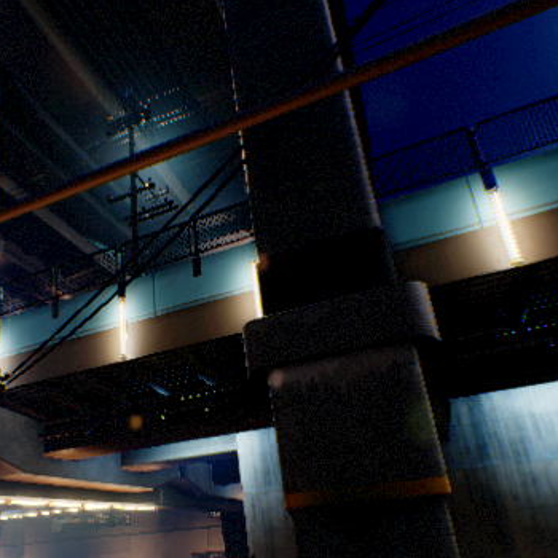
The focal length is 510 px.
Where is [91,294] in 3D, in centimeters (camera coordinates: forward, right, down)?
(1534, -593, 49)

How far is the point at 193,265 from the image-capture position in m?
14.7

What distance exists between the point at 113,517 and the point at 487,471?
50340 mm

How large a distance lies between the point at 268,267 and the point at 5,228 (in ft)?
85.6

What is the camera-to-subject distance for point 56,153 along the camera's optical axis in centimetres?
2633

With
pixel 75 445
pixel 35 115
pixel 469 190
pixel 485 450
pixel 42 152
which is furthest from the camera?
pixel 42 152

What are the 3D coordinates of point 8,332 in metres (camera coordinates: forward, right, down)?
(15.71, -9.06, 1.76)

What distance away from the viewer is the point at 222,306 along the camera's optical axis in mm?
13906

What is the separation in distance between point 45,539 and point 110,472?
46287 mm

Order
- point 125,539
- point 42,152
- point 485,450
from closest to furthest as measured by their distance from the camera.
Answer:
point 485,450, point 42,152, point 125,539

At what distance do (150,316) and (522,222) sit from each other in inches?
370

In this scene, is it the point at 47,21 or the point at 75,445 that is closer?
the point at 75,445

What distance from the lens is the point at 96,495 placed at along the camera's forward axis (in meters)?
21.8

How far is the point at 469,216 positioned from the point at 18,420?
15.4 metres

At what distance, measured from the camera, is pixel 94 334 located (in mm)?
14731

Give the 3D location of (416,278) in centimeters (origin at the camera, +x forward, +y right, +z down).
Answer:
(1280, 307, 10)

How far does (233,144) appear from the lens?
29.0 metres

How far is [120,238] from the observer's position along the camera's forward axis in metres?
32.8

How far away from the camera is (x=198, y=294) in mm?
14245

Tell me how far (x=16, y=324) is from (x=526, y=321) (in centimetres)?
1526

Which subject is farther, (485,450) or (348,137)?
(485,450)

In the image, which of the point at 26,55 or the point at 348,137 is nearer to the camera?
the point at 348,137

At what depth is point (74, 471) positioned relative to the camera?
736 inches
